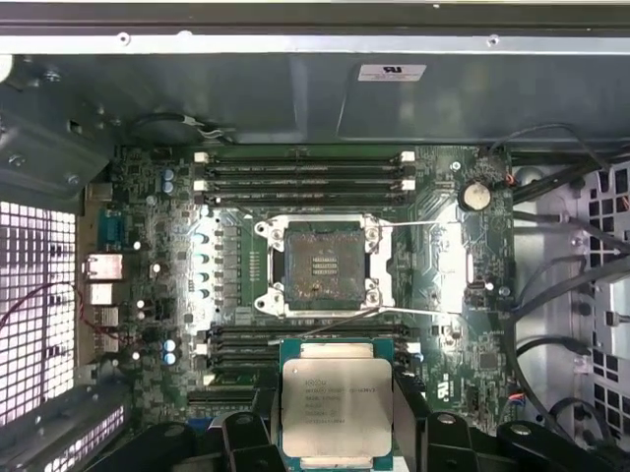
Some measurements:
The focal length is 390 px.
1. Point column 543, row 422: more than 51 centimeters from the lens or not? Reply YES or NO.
NO
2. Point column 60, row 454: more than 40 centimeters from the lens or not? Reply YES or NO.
NO
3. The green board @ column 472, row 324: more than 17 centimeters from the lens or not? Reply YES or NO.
YES
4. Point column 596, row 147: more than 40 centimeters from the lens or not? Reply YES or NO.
NO
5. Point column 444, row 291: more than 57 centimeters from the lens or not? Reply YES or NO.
NO
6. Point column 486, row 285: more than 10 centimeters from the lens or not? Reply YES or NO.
YES
